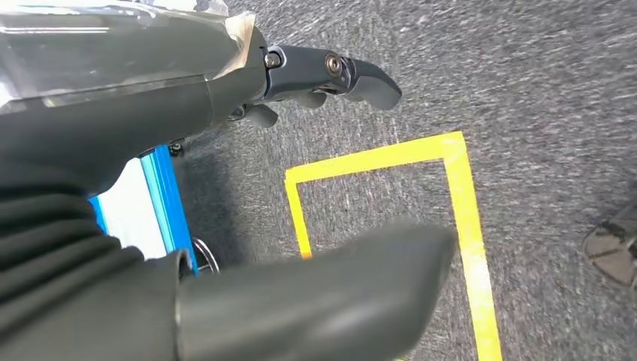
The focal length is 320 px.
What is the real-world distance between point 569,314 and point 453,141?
0.245 metres

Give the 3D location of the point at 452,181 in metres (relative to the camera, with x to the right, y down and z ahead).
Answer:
(0.182, -0.002, 0.443)

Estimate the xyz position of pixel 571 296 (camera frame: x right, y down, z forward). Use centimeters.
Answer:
(29.1, 13.1, 37.0)

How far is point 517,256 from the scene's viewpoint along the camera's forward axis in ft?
1.317

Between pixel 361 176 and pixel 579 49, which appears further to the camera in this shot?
pixel 361 176

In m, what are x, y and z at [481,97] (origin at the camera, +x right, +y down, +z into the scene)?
(0.203, -0.108, 0.405)

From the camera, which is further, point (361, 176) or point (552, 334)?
point (361, 176)

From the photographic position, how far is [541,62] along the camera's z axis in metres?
0.358

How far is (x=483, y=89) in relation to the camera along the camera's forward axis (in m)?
0.402

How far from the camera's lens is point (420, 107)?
45.8 cm

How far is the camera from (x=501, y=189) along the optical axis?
15.89 inches

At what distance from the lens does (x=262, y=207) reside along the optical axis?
2.399 feet

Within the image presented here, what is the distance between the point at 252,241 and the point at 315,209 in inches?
9.12

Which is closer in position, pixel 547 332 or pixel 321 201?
pixel 547 332

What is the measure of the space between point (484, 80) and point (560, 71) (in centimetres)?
7.7

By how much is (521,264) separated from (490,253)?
1.47 inches

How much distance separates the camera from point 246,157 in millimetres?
743

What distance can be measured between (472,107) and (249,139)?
47.4 cm

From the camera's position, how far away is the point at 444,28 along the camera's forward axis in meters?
0.421

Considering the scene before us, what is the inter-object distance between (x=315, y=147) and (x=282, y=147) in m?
0.088

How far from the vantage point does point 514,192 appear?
394mm
